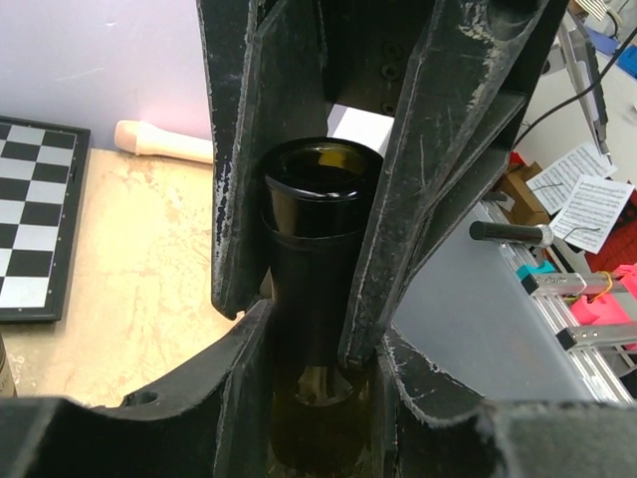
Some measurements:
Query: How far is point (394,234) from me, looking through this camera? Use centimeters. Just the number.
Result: 8.8
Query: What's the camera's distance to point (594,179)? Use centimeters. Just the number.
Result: 168.9
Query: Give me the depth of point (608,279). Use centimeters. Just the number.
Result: 81.7
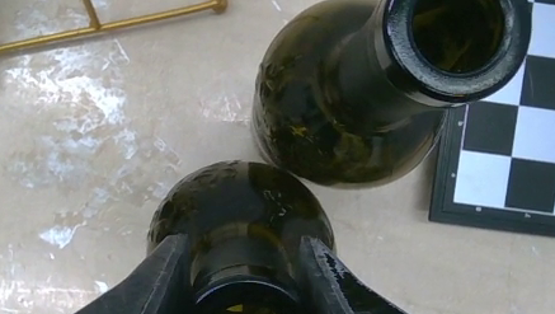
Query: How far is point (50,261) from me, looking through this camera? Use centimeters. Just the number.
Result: 38.6
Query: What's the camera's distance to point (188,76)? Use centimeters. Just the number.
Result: 39.4
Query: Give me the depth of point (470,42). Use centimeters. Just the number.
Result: 11.3
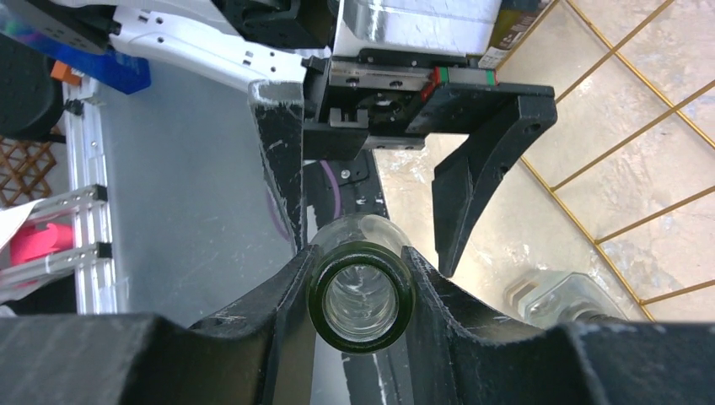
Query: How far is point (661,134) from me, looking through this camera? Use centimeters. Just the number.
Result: 47.2
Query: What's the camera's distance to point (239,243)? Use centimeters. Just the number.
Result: 59.7
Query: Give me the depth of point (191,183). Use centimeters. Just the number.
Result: 63.7
